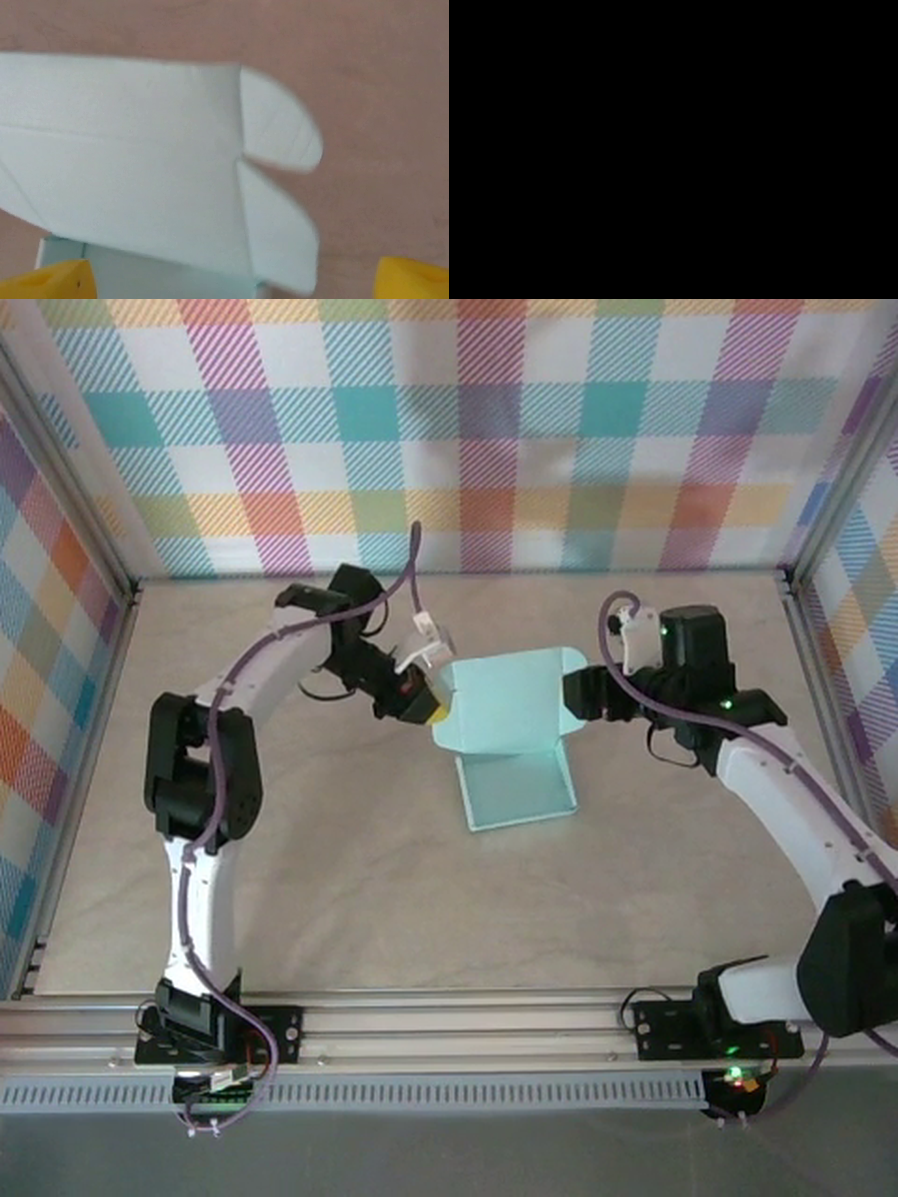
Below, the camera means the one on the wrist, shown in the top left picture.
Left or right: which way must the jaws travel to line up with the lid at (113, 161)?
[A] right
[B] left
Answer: B
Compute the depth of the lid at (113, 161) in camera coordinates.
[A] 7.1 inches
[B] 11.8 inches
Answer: A
